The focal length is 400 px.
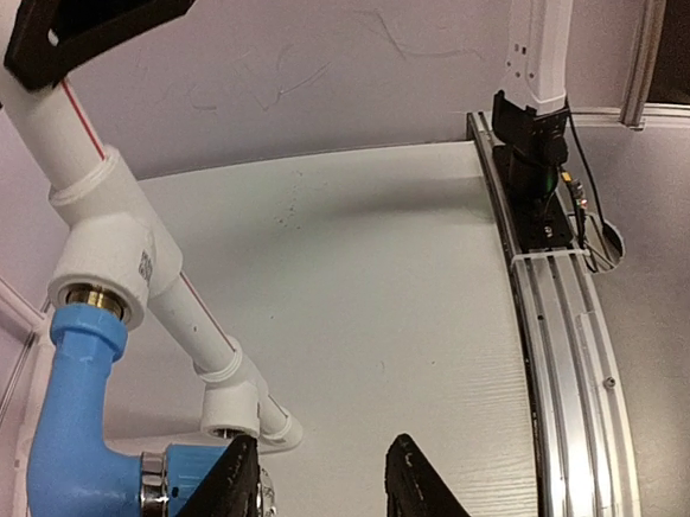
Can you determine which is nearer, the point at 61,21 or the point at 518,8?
the point at 61,21

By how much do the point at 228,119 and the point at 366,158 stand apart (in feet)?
0.838

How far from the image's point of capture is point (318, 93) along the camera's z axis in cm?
61.7

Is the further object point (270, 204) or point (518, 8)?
point (270, 204)

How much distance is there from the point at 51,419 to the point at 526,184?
20.33 inches

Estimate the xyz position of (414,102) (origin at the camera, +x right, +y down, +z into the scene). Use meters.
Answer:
(0.115, -0.253, 0.619)

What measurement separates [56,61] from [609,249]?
54.4 centimetres

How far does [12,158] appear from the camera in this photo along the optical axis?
51.7cm

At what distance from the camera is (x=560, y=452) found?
310mm

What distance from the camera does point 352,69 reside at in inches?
22.97

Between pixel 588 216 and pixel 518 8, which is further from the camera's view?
pixel 588 216

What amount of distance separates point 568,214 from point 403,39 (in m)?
0.345

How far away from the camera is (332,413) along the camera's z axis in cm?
39.0

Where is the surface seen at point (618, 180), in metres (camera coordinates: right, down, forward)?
(0.407, -0.111, 0.499)

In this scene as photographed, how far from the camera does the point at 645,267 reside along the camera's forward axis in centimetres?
40.4

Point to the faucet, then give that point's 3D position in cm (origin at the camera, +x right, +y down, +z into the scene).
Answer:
[70, 442], at (-7.9, 5.5, 9.1)

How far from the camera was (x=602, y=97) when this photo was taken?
0.569m

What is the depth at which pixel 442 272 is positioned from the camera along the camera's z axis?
476mm
